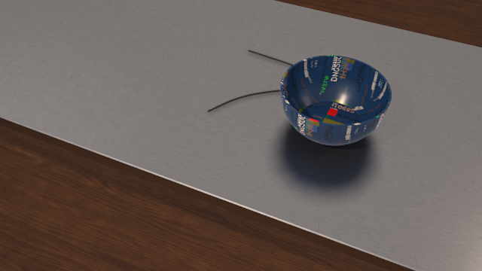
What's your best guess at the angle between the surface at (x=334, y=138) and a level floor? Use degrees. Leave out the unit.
74
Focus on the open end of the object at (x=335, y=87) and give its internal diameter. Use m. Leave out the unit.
0.201
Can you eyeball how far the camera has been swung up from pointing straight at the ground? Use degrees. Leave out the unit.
45
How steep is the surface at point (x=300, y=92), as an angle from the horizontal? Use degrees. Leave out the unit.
58
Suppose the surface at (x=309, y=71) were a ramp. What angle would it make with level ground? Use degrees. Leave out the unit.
78
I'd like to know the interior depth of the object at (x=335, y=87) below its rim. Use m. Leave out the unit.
0.089
